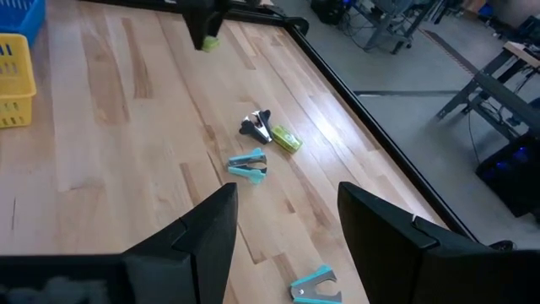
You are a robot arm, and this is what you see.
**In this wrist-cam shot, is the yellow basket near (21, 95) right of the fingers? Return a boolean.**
False

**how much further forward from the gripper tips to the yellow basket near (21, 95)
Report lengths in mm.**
Approximately 197 millimetres

